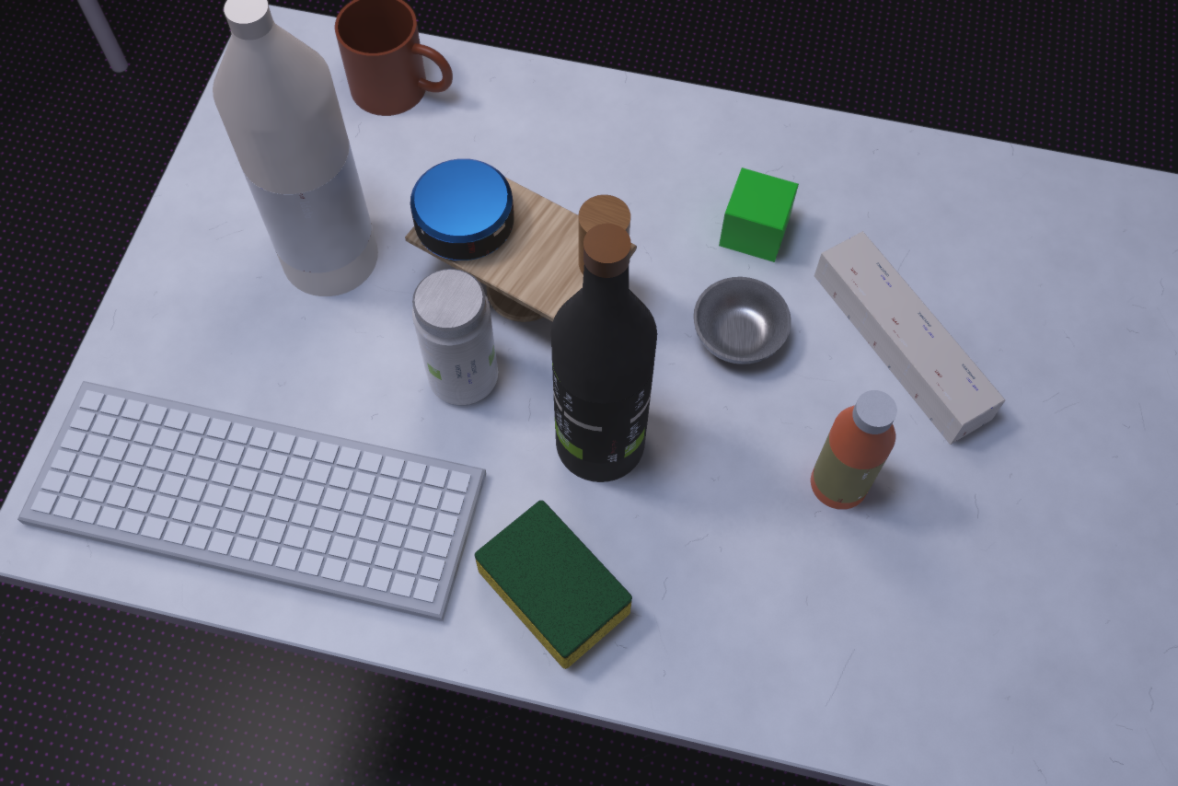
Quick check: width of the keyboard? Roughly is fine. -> 13 cm
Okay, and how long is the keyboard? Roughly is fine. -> 36 cm
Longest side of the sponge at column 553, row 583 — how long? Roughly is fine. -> 11 cm
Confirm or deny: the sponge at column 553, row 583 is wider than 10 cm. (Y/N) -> N
